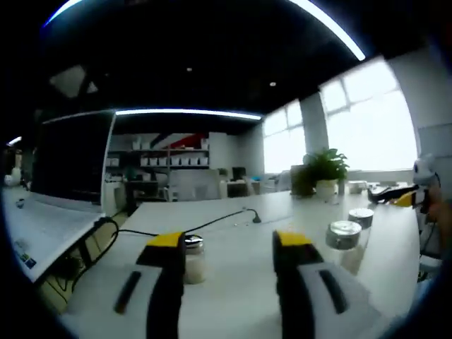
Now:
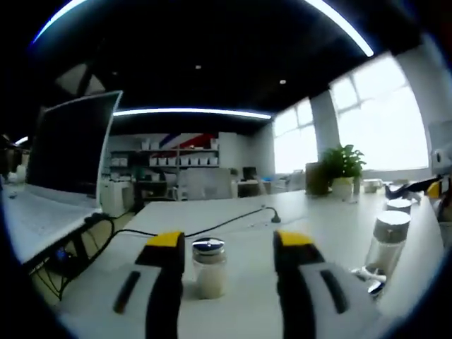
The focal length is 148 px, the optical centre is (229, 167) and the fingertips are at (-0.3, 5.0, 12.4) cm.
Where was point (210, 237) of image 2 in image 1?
[192, 235]
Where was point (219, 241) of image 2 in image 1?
[198, 239]
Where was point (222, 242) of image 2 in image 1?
[203, 238]
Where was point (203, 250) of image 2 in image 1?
[187, 244]
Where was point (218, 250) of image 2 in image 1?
[199, 244]
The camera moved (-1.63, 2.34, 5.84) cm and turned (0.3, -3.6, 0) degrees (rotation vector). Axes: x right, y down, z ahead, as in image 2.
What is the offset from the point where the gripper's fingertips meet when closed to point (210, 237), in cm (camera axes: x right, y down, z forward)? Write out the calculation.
Same point in image 1: (192, 235)
Lens distortion: small
Without the rotation = (192, 235) rotated by (-0.3, 3.6, 0) degrees = (202, 235)
Disparity in x = 202 - 210 = -8 px, too small to triangulate
Estimated depth: about 19.9 cm
Right of the camera: about -2.8 cm
Down from the camera: about 10.4 cm
From the fingertips = (right, down, depth) - fingertips = (-2.8, 10.4, 19.9) - (-0.3, 5.0, 12.4) = (-2.5, 5.4, 7.5) cm
Between the fingers? no
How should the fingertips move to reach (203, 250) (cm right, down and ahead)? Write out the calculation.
Same point in image 1: (187, 244)
Lens distortion: too large to triangulate
Estimated depth: about 16.2 cm
Right of the camera: about -3.3 cm
Down from the camera: about 10.4 cm
From the fingertips = (right, down, depth) - fingertips = (-3.3, 10.4, 16.2) - (-0.3, 5.0, 12.4) = (-3.0, 5.4, 3.8) cm
Between the fingers? no
